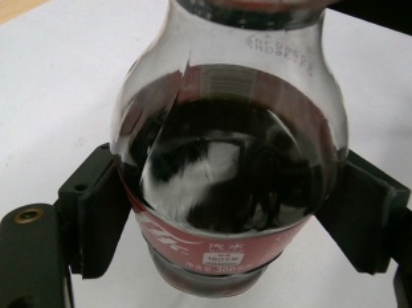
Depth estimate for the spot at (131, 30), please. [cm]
About 36.3 cm
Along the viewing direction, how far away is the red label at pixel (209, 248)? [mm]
About 77 mm
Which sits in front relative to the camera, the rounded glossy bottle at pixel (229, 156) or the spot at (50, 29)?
The rounded glossy bottle at pixel (229, 156)
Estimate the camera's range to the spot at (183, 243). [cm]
About 7.9 cm
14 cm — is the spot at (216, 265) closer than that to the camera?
Yes
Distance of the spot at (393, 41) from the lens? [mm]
About 388 mm
